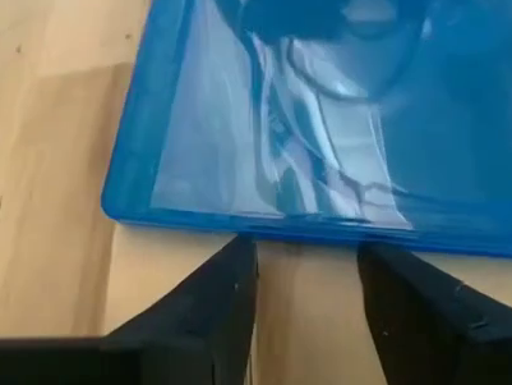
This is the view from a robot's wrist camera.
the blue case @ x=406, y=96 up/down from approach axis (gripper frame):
up 35 mm
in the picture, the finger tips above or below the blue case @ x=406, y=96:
below
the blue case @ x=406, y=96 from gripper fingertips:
54 mm
